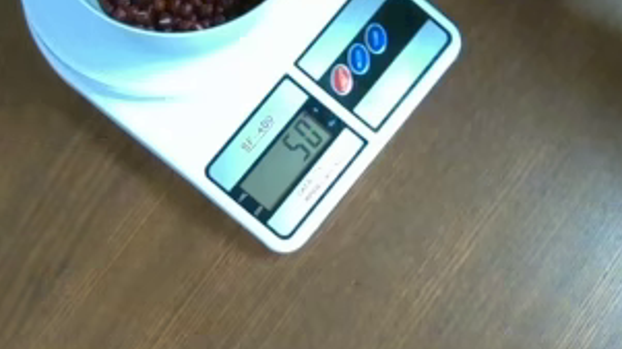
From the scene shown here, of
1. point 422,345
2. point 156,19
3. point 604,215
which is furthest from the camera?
point 604,215

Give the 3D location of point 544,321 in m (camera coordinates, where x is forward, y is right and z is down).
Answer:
(0.353, 0.119, 0.076)

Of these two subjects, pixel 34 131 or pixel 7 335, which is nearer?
pixel 7 335

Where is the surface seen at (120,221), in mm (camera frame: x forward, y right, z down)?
(350, -102, 25)

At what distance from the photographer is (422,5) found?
1.219 ft

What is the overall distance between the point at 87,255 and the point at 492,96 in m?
0.234

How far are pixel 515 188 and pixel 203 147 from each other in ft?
0.545

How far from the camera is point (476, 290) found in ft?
1.163

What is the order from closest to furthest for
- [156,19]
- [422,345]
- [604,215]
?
[156,19] < [422,345] < [604,215]

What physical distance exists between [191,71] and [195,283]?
108 millimetres

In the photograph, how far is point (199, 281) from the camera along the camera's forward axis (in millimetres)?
345

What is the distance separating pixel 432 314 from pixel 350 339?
4.5 cm

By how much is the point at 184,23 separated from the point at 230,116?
0.051m

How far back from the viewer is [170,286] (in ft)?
1.126

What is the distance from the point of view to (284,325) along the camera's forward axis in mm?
343

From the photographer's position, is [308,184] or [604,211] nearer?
[308,184]

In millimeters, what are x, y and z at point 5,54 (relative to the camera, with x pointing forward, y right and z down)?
(370, -172, -68)

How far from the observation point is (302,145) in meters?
0.348

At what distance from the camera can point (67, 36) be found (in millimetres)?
331

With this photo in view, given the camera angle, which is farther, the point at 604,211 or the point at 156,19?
the point at 604,211

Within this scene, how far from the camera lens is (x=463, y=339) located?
34.7 centimetres

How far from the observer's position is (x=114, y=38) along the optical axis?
12.58 inches

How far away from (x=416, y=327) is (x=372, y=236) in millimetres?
52
